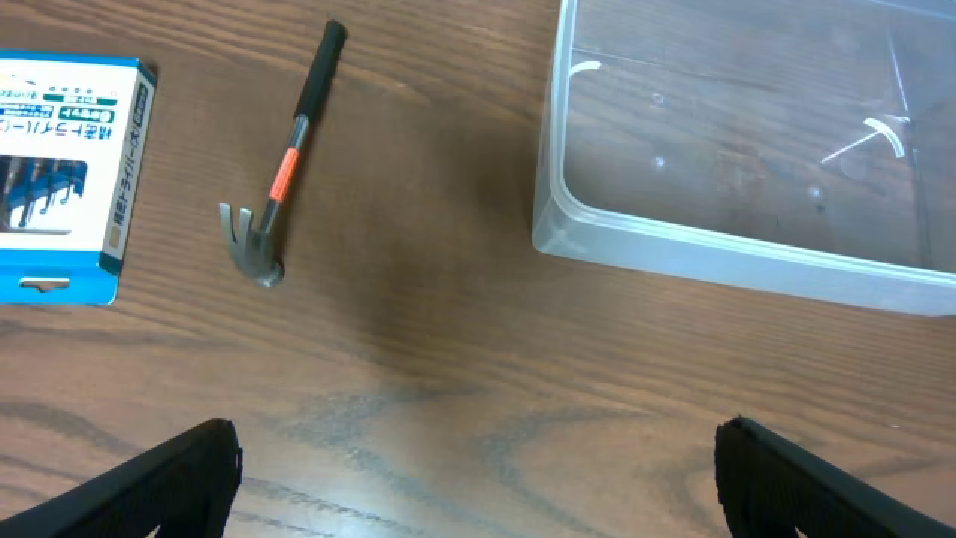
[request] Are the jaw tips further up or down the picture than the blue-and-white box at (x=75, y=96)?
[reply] down
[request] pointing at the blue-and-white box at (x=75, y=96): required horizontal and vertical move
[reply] 23.8 centimetres to the left and 3.9 centimetres up
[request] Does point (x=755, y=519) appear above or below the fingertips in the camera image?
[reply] below
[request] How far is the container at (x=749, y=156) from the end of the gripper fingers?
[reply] 34.6 centimetres
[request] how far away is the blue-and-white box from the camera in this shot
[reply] 28.2 centimetres
